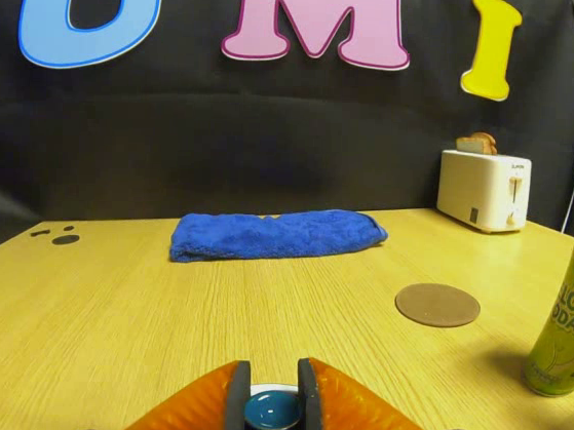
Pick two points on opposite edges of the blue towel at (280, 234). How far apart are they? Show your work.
Actual size ≈ 35.4 cm
Endpoints: (172, 238), (385, 232)
Apparent size = √((385 - 172)² + (238 - 232)²) = 213 px
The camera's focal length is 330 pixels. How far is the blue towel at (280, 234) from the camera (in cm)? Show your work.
Distance from the camera = focal length · actual size / apparent size = 330 · 35.4 / 213 = 54.8 cm
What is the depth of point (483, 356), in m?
0.22
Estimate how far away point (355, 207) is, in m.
0.71
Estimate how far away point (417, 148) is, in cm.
66.3
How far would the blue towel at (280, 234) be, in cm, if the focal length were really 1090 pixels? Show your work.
Distance from the camera = focal length · actual size / apparent size = 1090 · 35.4 / 213 = 181.2 cm
